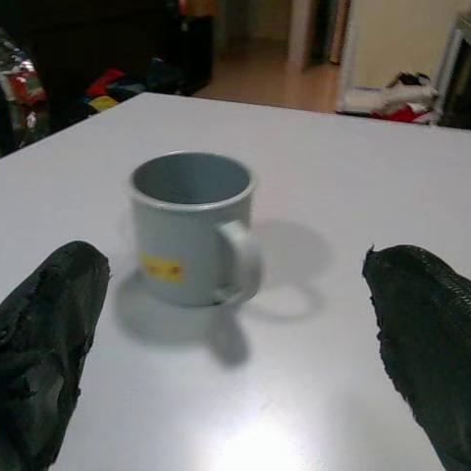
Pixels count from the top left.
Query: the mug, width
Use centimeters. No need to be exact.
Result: The real width of the mug is roughly 7 centimetres.
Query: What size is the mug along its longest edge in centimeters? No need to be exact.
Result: The real-world length of the mug comes to approximately 11 centimetres.
